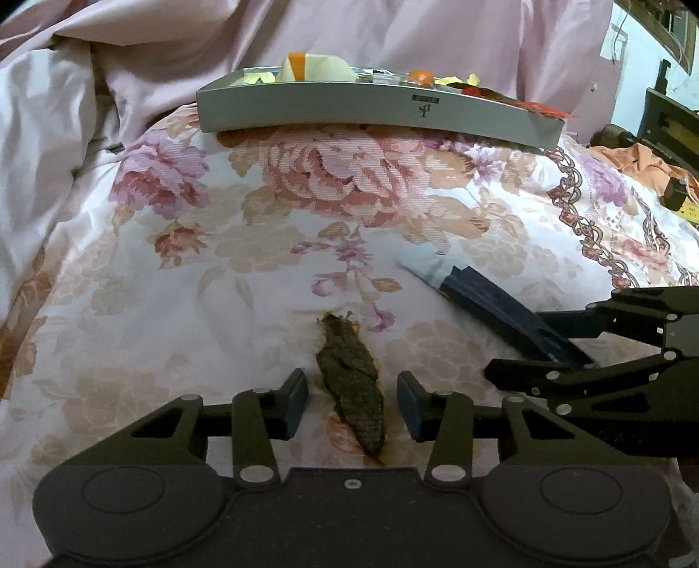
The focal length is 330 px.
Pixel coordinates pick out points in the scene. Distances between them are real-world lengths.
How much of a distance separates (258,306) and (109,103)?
0.34 meters

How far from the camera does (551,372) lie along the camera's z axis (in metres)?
0.14

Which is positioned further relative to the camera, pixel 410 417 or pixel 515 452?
pixel 410 417

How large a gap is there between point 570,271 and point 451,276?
0.14 m

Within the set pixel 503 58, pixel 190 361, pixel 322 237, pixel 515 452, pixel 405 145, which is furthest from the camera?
pixel 503 58

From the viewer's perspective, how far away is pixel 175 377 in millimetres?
147

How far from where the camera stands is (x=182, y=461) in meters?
0.06

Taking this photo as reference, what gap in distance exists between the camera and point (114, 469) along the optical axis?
0.05 m

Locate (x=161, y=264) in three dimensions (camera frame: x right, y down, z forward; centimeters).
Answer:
(-13.5, -2.6, 20.1)

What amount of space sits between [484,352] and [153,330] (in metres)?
0.20

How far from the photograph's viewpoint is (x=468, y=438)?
0.233 ft

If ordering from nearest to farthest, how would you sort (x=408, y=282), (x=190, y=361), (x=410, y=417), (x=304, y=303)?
(x=410, y=417) < (x=190, y=361) < (x=304, y=303) < (x=408, y=282)

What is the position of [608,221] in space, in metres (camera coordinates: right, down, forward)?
(0.322, -0.100, 0.309)

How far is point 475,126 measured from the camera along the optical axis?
24.6 centimetres

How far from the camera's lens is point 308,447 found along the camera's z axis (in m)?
0.13

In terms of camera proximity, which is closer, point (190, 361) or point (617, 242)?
point (190, 361)

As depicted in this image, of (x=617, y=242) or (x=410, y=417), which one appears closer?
(x=410, y=417)

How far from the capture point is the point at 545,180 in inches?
11.47

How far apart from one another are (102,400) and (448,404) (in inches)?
6.34

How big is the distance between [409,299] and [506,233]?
131mm

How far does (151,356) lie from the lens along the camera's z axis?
0.503 feet

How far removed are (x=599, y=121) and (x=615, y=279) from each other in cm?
81.3

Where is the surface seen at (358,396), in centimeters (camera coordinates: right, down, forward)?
(0.3, 4.1, 13.9)
